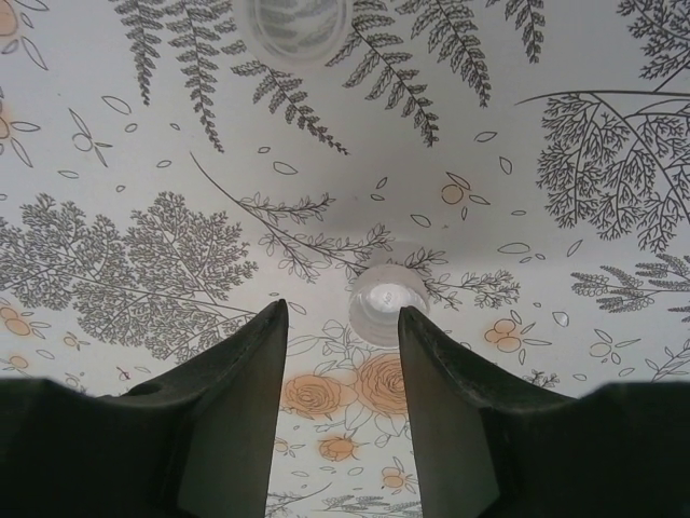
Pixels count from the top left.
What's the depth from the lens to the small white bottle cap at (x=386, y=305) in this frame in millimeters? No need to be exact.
165
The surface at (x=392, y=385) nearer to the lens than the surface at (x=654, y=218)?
no
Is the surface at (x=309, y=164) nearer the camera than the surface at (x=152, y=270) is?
yes
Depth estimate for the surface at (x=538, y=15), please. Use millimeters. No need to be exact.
119
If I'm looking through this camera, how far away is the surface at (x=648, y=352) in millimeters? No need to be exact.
172
